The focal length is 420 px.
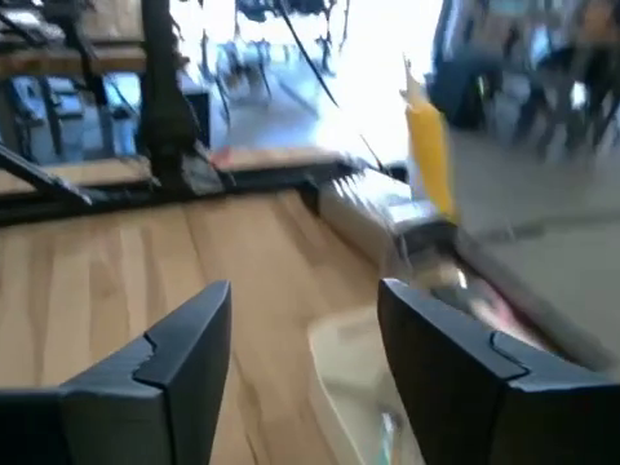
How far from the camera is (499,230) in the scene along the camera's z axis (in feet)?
7.764

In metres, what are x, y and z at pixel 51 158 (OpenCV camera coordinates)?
(-1.437, -0.413, 2.201)

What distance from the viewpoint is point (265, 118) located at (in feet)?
10.958

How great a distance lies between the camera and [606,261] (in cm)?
223.6

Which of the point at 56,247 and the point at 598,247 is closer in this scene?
the point at 56,247

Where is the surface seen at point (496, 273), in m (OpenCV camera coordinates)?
(0.249, 0.054, 0.586)

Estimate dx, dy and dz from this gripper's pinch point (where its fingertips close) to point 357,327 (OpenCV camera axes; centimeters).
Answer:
(4.3, 7.3, 29.8)

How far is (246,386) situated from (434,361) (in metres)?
0.368

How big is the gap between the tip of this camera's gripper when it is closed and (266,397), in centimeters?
33.3

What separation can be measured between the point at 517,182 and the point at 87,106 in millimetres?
2856

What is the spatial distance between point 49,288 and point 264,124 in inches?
114.00

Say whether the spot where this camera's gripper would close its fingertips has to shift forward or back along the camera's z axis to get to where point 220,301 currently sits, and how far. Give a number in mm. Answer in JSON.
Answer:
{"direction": "back", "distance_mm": 21}

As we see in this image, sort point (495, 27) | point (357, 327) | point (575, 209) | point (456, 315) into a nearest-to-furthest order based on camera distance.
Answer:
point (456, 315), point (357, 327), point (575, 209), point (495, 27)

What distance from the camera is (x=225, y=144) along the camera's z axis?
287.9 cm

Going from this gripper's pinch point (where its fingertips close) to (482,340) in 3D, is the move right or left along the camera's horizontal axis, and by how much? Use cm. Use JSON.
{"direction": "right", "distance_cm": 2.8}

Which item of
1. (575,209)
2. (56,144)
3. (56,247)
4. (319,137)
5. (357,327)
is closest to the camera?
(357,327)

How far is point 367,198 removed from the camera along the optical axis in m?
0.626

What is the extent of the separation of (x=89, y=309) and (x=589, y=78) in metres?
3.585

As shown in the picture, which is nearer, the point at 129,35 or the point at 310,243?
the point at 310,243

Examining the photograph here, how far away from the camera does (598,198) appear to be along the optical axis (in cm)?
280.0

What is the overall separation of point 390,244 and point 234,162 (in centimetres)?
36.9

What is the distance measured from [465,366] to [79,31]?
5.559 feet

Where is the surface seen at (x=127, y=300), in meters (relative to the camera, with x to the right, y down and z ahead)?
(-0.219, 0.081, 0.486)

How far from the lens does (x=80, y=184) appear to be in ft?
2.165

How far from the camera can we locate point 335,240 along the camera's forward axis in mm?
634

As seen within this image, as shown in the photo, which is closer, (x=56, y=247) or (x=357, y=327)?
(x=357, y=327)

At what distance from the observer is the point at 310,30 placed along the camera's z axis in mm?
4591
